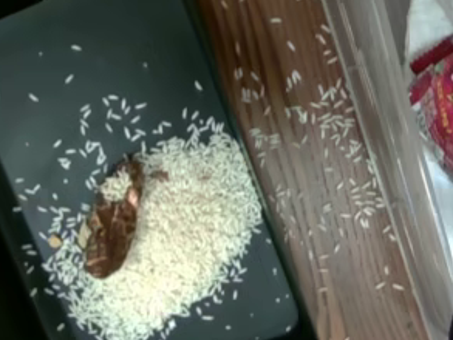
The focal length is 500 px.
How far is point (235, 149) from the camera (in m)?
0.302
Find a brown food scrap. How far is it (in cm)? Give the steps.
Location: (113, 214)
Endpoints: (91, 214), (135, 222)
Span in the image = sqrt((135 - 91)**2 + (222 - 214)**2) = 45 px
Real span ~ 2.6 cm
Depth = focal length * real span / span in the image = 500 * 2.6 / 45 = 28.9 cm
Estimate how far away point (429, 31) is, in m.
0.263
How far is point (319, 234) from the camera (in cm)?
30.8
